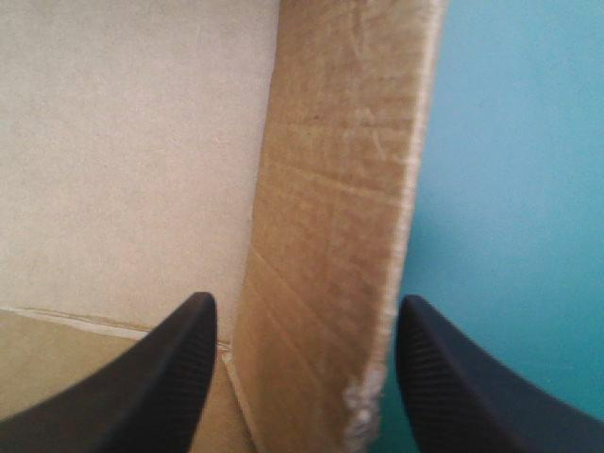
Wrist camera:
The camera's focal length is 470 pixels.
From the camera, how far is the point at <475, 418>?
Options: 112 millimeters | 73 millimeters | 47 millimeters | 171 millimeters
73 millimeters
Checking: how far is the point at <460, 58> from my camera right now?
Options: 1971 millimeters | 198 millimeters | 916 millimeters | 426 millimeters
198 millimeters
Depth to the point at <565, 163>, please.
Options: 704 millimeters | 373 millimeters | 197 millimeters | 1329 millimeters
197 millimeters
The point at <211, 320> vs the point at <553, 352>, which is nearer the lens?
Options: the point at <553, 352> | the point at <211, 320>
the point at <211, 320>
